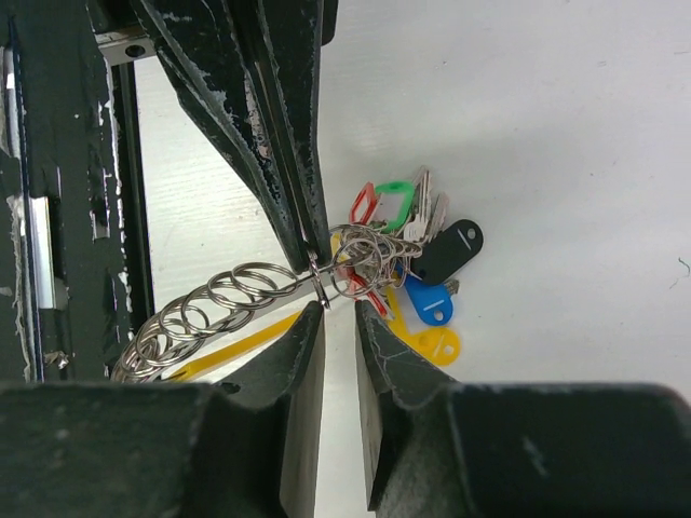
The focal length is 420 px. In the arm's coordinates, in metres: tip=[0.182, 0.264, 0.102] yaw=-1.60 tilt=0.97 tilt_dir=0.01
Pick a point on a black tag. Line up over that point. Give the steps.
Black tag: pixel (457, 245)
Spot straight below the gripper: (351, 303)
Offset right in the picture: about 0.060 m
Offset up in the picture: about 0.033 m
Picture right, in the arm's axes = (cos(yaw), sin(yaw)) = (cos(-1.60), sin(-1.60)) = (-0.029, -1.000)
Picture up, in the arm's axes = (-sin(yaw), cos(yaw)) = (1.000, -0.029)
Move = offset right * picture right + offset up * picture up = 0.060 * (-0.029, -1.000) + 0.033 * (1.000, -0.029) = (0.031, -0.061) m
Target = tip + move = (0.182, 0.264) + (0.031, -0.061) = (0.213, 0.203) m
Distance to move = sqrt(0.031^2 + (-0.061)^2) = 0.068 m
Already lined up (within 0.02 m)? 0.068 >= 0.02, so no
